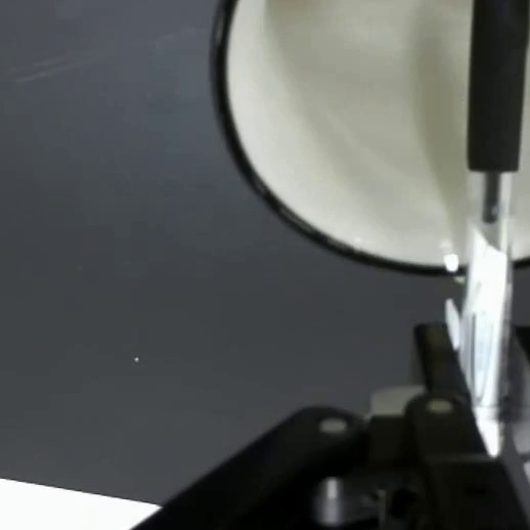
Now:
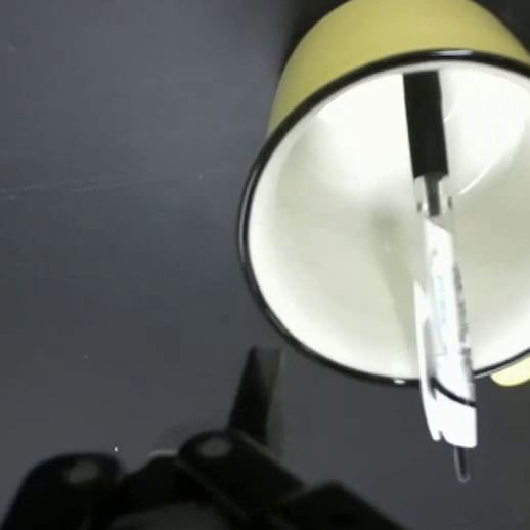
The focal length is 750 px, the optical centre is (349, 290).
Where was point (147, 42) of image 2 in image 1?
out of view
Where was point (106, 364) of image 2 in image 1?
[110, 275]
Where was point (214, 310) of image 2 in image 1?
[216, 205]
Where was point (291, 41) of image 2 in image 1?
out of view
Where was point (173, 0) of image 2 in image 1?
out of view
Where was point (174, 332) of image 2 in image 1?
[176, 233]
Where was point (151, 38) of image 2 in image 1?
out of view
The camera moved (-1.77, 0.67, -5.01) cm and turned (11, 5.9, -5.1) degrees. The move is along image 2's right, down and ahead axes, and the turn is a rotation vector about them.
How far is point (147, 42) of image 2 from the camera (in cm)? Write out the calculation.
In image 1: out of view, so can't triangulate
Depth by eye: about 24.6 cm
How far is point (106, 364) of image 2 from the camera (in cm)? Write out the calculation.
In image 1: (110, 275)
Lens distortion: small
Without the rotation = (110, 275) rotated by (-11, -5.9, 5.1) degrees = (14, 396)
Disparity in x = 14 - 106 = -92 px
Pixels from centre = 14 - 349 = -335 px
Depth = (focal length * move right - pixels from centre * move ahead) / disparity = (750 * (-1.77) - (-335) * (-5.01)) / (-92) = (-1327.5 - 1678.35) / (-92) = -3005.85 / (-92) = 32.7 cm
